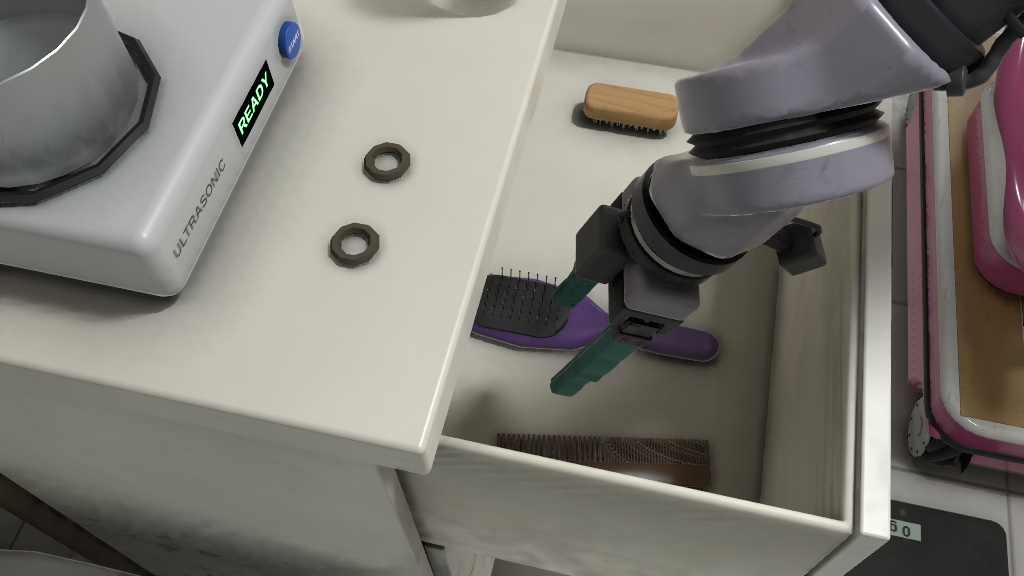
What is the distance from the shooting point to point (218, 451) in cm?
52.5

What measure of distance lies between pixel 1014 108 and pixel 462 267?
118.9 centimetres

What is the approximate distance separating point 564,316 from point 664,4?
1.146 feet

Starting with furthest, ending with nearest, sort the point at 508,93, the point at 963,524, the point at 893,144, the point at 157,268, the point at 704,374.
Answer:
the point at 893,144, the point at 963,524, the point at 704,374, the point at 508,93, the point at 157,268

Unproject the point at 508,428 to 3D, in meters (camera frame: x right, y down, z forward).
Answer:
(-0.003, 0.118, 0.728)

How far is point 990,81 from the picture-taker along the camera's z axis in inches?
58.30

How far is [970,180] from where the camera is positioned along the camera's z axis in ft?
4.437

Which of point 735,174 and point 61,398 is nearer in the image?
point 735,174

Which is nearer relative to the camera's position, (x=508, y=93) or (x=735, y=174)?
(x=735, y=174)

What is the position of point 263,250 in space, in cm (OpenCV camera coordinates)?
(-13.8, -2.1, 48.2)

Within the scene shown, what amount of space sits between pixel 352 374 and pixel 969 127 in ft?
4.255

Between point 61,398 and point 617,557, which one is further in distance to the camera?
point 617,557

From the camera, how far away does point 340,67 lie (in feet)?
1.820

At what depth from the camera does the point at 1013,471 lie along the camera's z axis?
1256 mm

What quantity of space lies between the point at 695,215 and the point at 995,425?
947mm

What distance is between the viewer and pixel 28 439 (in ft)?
1.995

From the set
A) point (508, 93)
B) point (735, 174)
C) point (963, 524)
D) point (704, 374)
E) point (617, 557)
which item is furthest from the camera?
point (963, 524)

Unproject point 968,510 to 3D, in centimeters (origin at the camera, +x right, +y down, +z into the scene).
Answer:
(67.7, 33.0, 128.8)

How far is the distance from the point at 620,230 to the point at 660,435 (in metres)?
0.294

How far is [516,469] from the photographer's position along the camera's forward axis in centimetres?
49.3

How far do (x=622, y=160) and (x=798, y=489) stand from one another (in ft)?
1.340

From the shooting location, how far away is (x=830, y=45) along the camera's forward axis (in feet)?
1.153

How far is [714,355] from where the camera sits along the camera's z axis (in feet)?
2.457
